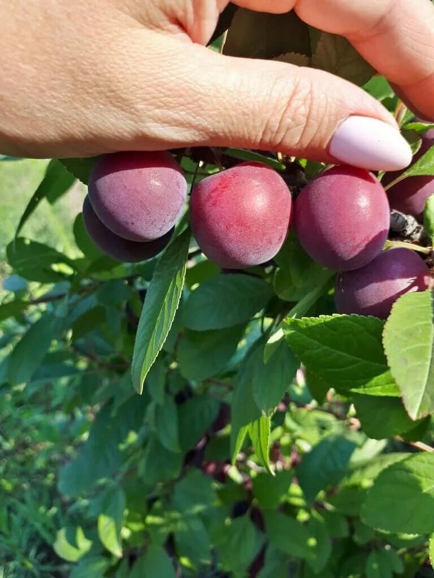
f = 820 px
The small green leaf seen at [159, 307] and the ripe fruit seen at [241, 215] sit about 30 millimetres from each other.
Going straight from the spot at [30, 113] to the spot at [180, 132] covers 38 millimetres.
The distance from the camera to the small green leaf seen at [159, 307] is 199 millimetres.
